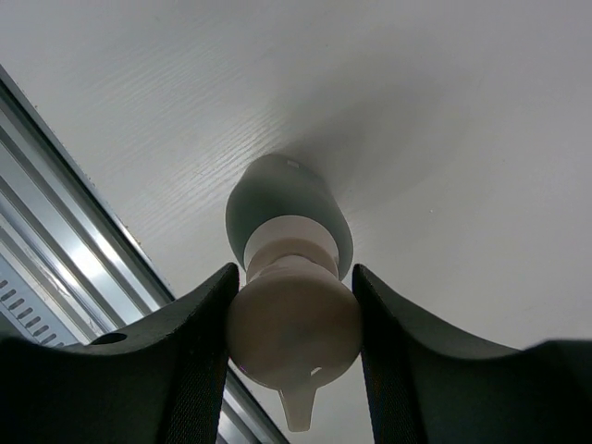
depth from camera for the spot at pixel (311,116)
0.31 m
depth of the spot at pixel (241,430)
0.38 m
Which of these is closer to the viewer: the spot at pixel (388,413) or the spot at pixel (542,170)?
the spot at pixel (388,413)
